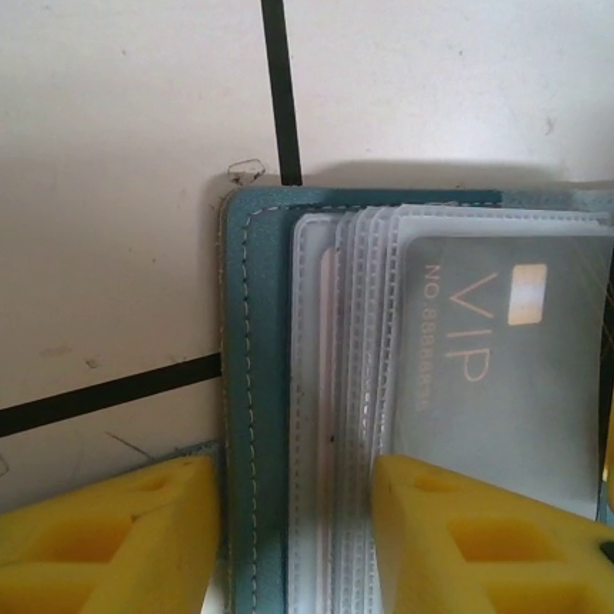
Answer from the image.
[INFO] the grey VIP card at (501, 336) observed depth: 10.1 centimetres.
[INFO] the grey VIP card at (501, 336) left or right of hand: Right.
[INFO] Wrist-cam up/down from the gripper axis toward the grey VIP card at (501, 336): Up.
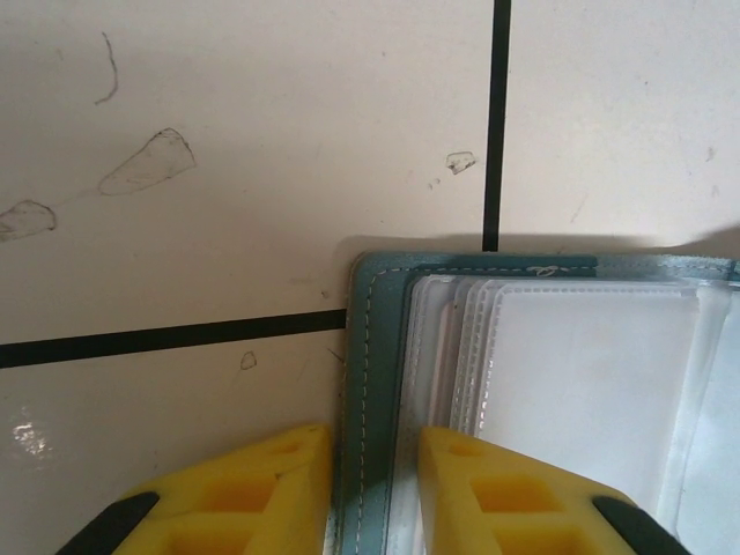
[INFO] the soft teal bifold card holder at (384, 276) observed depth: 8.7 centimetres.
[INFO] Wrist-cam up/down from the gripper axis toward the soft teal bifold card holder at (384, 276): Up.
